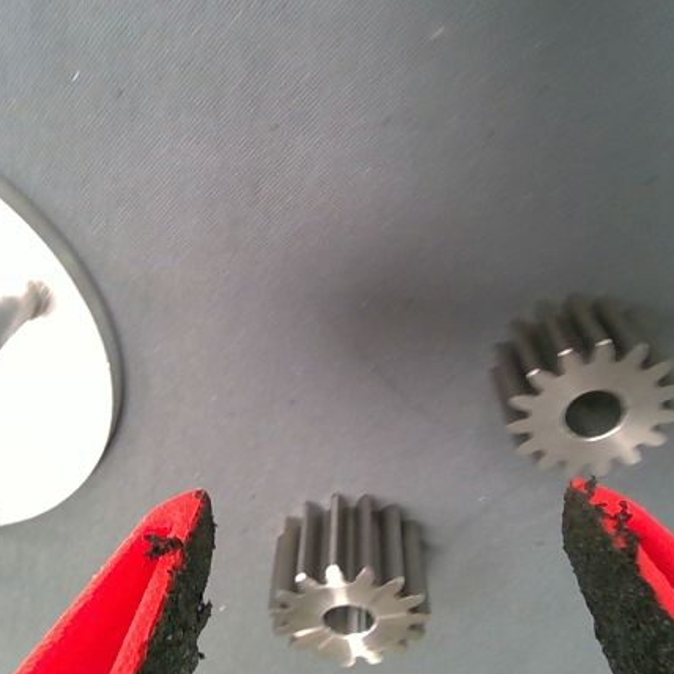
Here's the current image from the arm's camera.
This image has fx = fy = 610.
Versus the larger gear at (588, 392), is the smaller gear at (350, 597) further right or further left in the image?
Left.
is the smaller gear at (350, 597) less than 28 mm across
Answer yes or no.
No.
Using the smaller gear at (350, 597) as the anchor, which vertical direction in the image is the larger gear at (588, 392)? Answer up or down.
Up.
